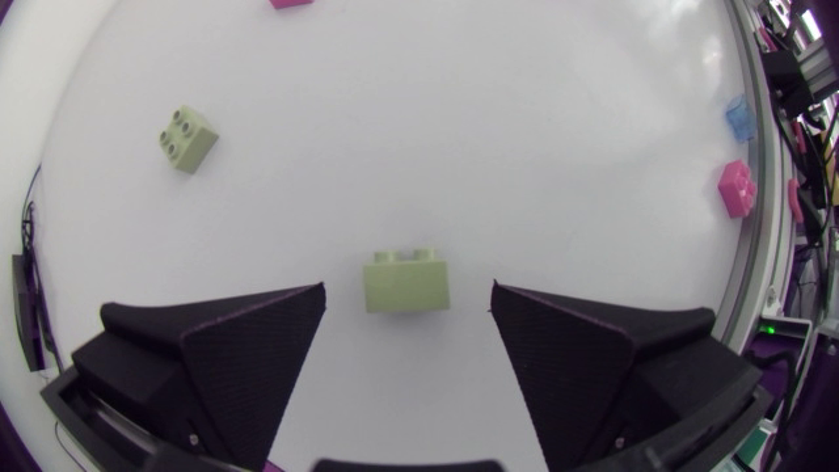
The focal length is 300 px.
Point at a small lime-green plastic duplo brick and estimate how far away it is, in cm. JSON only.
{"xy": [407, 283], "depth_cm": 10.5}
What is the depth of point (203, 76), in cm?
16.3
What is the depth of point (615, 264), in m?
0.130
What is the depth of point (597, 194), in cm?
13.4
